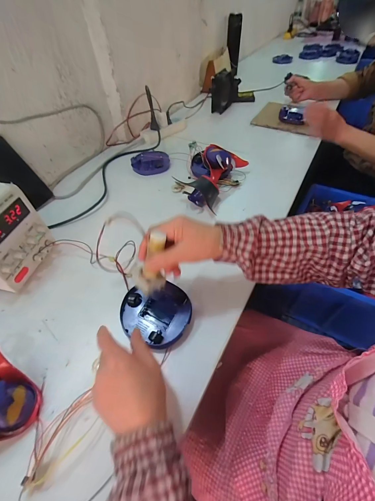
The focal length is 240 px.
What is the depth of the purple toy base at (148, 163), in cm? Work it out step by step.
Edge pixels: (131, 166), (170, 160)
True size ~ 11.3 cm
Size in the image = sqrt((170 - 131)**2 + (166 - 160)**2) = 39 px
Distance from the camera = focal length * true size / size in the image = 240 * 11.3 / 39 = 69.5 cm
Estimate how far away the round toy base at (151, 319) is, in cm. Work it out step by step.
Edge pixels: (119, 315), (191, 315)
True size ~ 11.6 cm
Size in the image = 191 - 119 = 72 px
Distance from the camera = focal length * true size / size in the image = 240 * 11.6 / 72 = 38.7 cm
